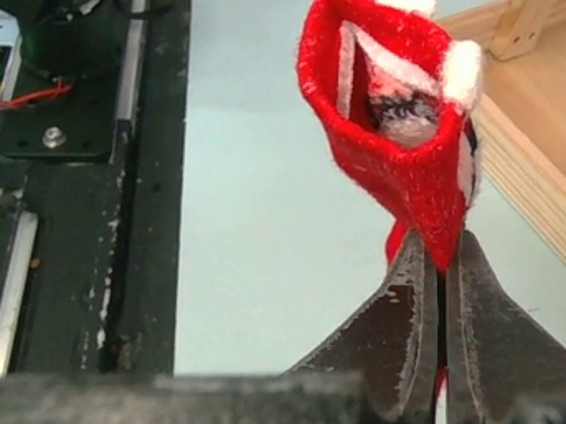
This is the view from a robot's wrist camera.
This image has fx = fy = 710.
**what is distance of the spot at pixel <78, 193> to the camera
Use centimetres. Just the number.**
52.2

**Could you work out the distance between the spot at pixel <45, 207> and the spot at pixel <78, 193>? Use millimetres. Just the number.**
21

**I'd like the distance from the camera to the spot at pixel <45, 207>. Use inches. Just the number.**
20.3

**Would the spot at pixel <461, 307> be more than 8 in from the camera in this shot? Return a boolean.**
False

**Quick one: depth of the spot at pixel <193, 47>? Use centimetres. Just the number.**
62.1

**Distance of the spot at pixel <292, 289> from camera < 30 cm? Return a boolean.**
False

